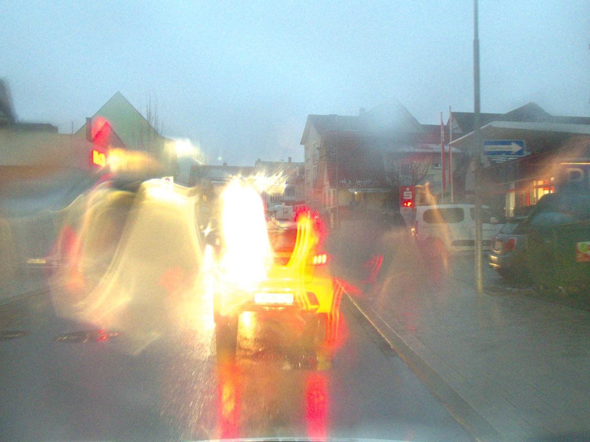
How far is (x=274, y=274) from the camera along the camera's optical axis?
7675mm

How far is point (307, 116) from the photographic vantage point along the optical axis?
233 feet

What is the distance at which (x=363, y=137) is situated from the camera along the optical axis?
187 ft

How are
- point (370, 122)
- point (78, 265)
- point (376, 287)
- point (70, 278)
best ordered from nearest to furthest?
1. point (376, 287)
2. point (70, 278)
3. point (78, 265)
4. point (370, 122)

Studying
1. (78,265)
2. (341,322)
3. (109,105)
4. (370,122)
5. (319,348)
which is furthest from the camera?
(370,122)

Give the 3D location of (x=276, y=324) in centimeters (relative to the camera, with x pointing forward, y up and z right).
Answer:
(755, -125, -24)

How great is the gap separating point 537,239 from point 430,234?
31.7 ft

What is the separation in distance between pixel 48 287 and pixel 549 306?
1029 centimetres

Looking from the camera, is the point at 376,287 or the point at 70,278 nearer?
the point at 376,287

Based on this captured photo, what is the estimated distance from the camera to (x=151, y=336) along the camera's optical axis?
24.5ft

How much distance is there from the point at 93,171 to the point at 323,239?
24.2 meters

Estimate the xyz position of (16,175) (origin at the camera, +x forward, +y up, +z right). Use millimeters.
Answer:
(26543, 1969, -12587)

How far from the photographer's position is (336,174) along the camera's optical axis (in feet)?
177

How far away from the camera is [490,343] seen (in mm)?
6947

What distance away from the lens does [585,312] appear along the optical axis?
866 centimetres

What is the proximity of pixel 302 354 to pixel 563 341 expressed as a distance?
9.90 ft

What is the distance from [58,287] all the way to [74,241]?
272 centimetres

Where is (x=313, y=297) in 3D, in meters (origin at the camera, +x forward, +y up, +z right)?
(7.65, -0.93, 0.24)

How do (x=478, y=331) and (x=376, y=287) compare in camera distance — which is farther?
(x=376, y=287)

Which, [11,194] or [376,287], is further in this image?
[11,194]

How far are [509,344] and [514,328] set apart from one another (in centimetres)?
94

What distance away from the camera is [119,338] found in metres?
7.31

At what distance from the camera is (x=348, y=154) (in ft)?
182
